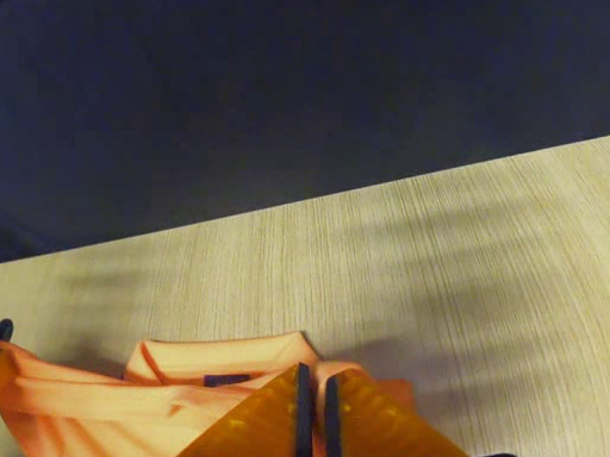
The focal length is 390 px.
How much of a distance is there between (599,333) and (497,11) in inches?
10.00

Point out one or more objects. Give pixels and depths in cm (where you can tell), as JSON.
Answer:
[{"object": "collar", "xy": [222, 357], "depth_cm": 27.5}, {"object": "table", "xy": [554, 306], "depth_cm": 21.8}, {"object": "shirt", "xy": [101, 412]}]

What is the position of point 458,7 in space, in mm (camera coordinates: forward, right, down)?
(192, 99, -159)

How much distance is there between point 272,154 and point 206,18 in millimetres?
133

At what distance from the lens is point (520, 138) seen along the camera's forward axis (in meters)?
0.30

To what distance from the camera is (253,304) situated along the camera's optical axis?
11.72 inches

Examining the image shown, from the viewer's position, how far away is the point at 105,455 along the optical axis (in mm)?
217

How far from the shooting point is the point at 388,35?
0.694ft

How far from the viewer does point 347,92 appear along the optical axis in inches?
9.82

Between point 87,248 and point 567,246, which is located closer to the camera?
point 567,246

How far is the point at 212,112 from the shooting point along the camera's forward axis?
0.26 m

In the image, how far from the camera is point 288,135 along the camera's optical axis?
281 mm

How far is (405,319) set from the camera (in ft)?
0.83

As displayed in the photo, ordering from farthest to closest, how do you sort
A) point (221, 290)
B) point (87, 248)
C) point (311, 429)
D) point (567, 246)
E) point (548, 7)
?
point (87, 248), point (221, 290), point (567, 246), point (548, 7), point (311, 429)

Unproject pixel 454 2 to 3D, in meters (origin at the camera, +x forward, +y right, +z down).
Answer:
(0.189, 0.096, -0.161)

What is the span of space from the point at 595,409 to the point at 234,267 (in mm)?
308

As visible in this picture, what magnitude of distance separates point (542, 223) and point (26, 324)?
1.761ft

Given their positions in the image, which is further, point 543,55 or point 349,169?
point 349,169
